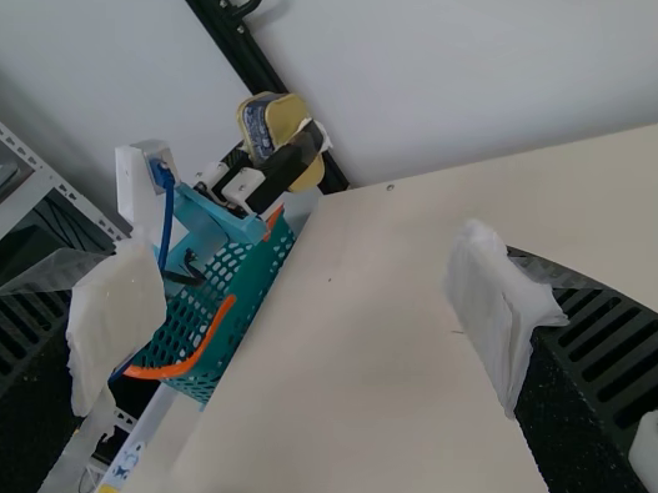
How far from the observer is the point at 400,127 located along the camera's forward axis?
0.851 m

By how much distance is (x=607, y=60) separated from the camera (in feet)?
2.097

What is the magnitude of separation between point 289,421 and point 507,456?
11.06 inches

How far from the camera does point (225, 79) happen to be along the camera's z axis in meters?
0.919

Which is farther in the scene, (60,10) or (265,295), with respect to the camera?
(60,10)

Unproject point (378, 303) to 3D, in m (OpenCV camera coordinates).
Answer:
(0.069, 0.080, 0.677)

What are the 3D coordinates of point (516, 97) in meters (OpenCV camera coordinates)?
(0.278, -0.220, 0.728)

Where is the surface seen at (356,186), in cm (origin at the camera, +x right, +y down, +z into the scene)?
(5.6, -12.0, 99.5)

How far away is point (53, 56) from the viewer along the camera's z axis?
1062 mm

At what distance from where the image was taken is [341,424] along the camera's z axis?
1.873ft

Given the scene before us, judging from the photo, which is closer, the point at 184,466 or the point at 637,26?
the point at 637,26

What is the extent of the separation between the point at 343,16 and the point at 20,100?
939 mm

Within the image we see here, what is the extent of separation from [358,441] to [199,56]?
723mm

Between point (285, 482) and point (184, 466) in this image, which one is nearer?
point (285, 482)

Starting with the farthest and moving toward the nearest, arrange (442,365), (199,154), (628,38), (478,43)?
(199,154) > (478,43) > (628,38) > (442,365)

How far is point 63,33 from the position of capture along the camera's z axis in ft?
3.271

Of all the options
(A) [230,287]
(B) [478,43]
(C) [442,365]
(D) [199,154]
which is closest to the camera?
(C) [442,365]

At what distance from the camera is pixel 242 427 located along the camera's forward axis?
2.153ft

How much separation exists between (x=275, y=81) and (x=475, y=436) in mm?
652

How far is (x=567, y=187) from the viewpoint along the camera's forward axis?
63.0 centimetres

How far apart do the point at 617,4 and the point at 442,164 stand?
34.9cm

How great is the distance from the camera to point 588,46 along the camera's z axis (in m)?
0.637

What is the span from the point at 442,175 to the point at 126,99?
0.708m
